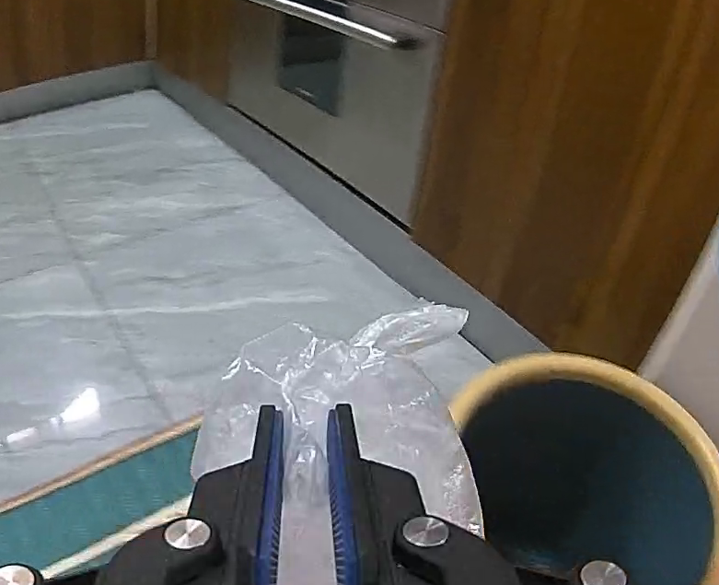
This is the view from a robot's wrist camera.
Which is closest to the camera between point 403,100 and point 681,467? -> point 681,467
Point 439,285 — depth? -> approximately 867 millimetres
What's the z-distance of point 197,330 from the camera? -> approximately 804 millimetres
